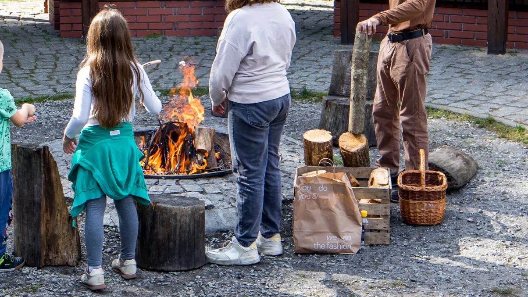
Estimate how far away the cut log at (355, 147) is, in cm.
593.0
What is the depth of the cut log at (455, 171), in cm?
614.5
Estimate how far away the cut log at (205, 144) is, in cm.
627.7
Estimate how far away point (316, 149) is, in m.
5.906
